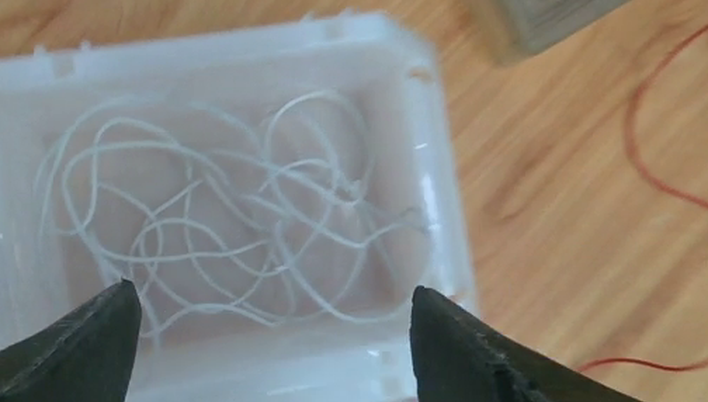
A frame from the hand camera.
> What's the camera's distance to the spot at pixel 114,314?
12.1 cm.
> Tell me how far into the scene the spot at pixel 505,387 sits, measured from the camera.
9.3 cm.
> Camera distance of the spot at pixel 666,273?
33.2 cm.
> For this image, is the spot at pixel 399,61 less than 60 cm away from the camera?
Yes.
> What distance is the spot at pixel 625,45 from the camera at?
33.1 cm.
